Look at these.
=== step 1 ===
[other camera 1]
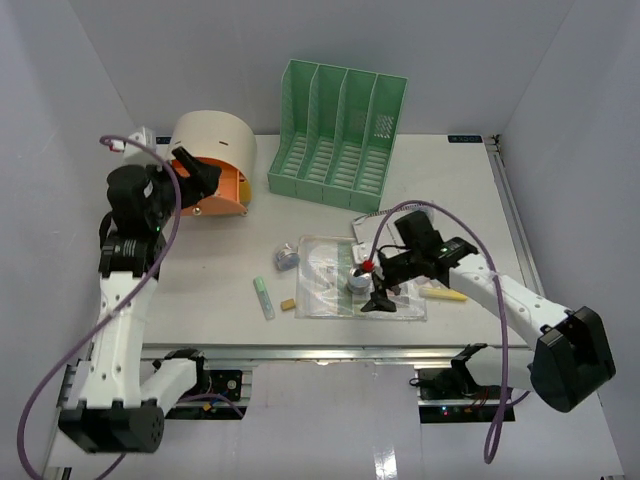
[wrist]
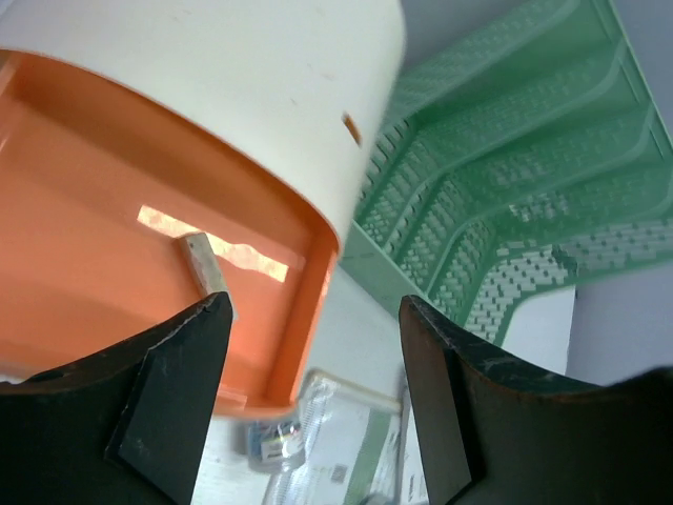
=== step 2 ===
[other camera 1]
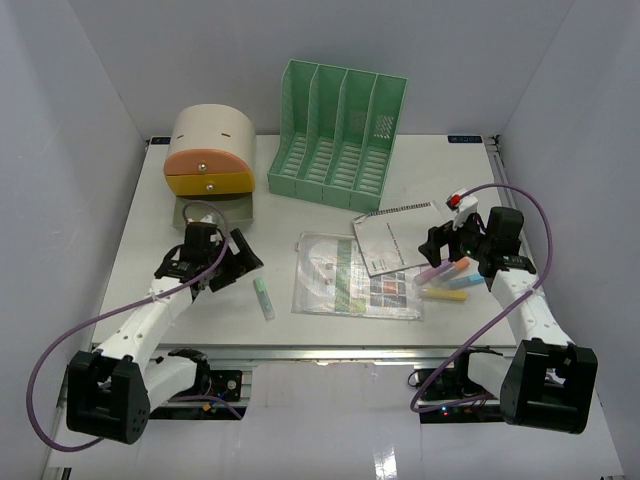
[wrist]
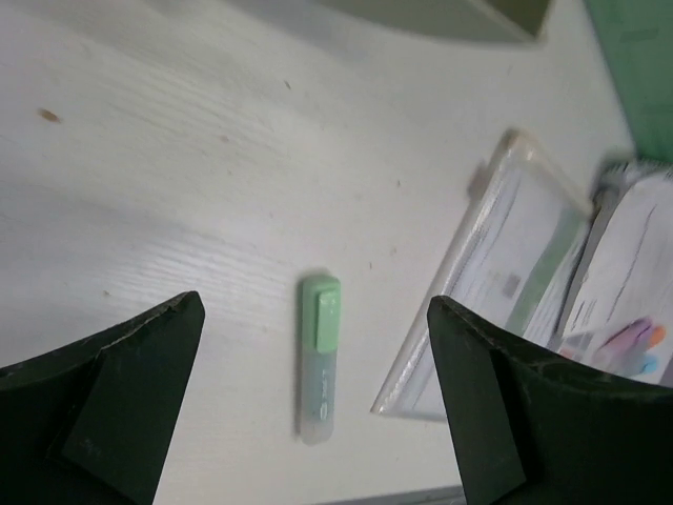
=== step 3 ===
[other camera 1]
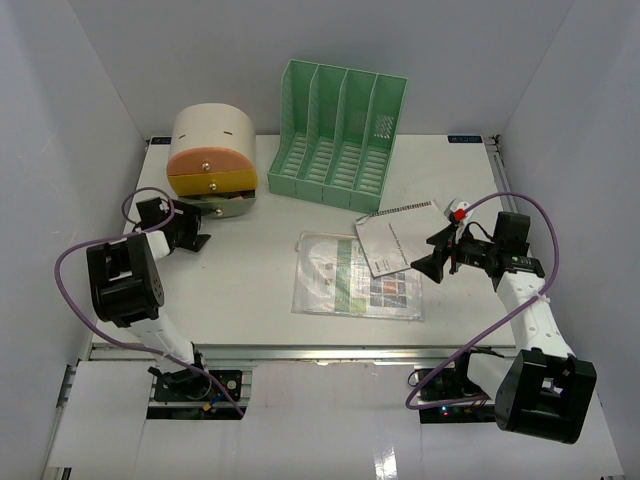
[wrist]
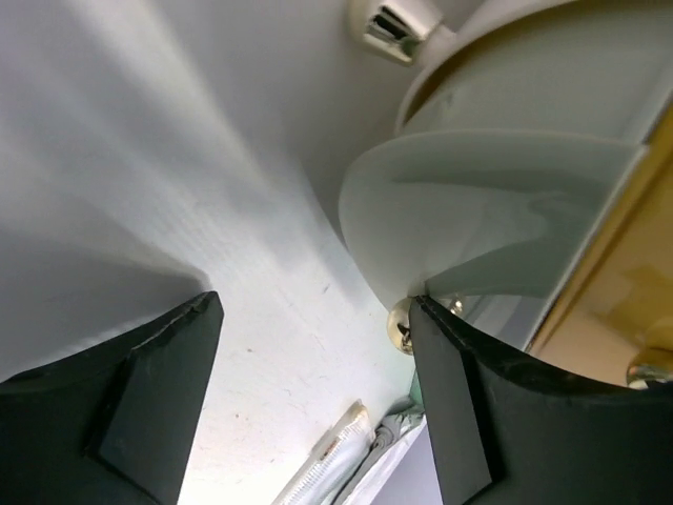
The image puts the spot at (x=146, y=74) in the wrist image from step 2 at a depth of 17.4 cm.
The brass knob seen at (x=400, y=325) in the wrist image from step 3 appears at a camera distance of 16.5 cm.
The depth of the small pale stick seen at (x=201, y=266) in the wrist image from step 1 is 22.6 cm.
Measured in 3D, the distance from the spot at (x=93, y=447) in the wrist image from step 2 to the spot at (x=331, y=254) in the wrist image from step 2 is 17.8 cm.
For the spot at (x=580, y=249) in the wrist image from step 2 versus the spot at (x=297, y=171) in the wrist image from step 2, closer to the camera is the spot at (x=297, y=171) in the wrist image from step 2.
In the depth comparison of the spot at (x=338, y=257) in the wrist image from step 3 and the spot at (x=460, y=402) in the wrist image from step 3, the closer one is the spot at (x=460, y=402) in the wrist image from step 3.
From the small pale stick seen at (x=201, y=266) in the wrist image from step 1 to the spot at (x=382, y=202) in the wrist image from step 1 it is 37.2 cm.
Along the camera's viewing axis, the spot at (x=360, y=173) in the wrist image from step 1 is 25.2 cm out.
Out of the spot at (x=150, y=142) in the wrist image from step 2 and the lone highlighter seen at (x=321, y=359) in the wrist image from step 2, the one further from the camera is the lone highlighter seen at (x=321, y=359) in the wrist image from step 2.
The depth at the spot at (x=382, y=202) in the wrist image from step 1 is 56.0 cm.
